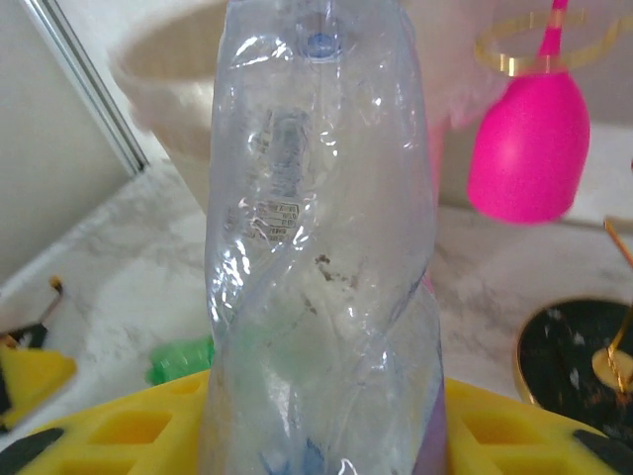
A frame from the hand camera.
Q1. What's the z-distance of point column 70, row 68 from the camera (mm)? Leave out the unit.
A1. 705

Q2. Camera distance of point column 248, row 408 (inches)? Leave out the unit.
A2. 2.9

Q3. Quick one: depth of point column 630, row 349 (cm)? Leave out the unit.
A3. 33.2

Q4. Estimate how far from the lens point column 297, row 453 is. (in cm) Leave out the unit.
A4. 7.0

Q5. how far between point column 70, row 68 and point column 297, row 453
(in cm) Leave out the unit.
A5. 85.2

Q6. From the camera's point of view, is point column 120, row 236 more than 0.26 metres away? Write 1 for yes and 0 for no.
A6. 1

